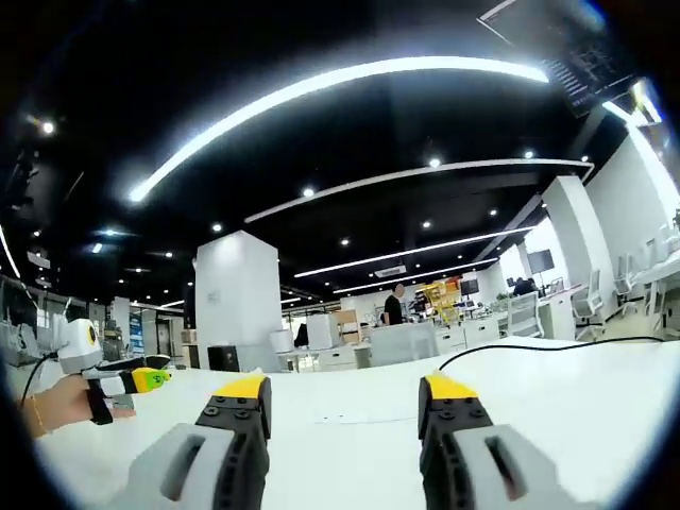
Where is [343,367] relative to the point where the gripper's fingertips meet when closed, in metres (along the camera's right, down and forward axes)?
(-0.007, 0.988, 2.129)

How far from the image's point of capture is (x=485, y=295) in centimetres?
526.1

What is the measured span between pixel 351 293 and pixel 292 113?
446.7 cm

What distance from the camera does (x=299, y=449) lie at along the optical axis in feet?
0.914

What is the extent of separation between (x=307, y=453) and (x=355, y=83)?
2420mm

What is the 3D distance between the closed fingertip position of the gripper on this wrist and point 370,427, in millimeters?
327

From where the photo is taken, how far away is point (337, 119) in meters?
1.966

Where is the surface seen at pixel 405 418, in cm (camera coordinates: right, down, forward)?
(12.1, 28.9, 35.7)

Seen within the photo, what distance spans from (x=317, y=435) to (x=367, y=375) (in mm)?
517

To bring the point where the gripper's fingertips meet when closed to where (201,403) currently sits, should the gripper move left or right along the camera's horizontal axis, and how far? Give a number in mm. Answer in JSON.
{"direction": "left", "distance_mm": 452}

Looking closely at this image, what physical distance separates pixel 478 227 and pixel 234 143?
5.229m

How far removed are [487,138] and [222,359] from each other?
433.7 centimetres

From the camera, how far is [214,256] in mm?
3006

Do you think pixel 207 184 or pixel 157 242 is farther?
pixel 157 242

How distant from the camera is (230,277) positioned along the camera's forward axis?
285.1 cm

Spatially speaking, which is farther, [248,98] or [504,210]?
[504,210]

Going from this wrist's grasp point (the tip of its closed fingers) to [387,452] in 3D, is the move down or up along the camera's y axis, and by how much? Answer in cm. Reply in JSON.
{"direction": "down", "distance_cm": 21.4}

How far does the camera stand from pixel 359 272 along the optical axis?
17.900 feet

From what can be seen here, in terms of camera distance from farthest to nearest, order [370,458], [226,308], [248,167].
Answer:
[226,308] > [248,167] > [370,458]

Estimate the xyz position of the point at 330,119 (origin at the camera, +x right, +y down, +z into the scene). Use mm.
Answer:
(-128, -1571, 1958)

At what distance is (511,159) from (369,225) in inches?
111.59

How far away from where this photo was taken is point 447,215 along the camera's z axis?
13.382ft

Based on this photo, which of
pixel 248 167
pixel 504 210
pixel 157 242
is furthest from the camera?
pixel 504 210

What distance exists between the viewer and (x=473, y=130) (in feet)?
6.705

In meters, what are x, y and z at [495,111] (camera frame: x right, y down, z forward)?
(1.795, -1.877, 1.670)

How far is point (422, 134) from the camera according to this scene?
7.247ft
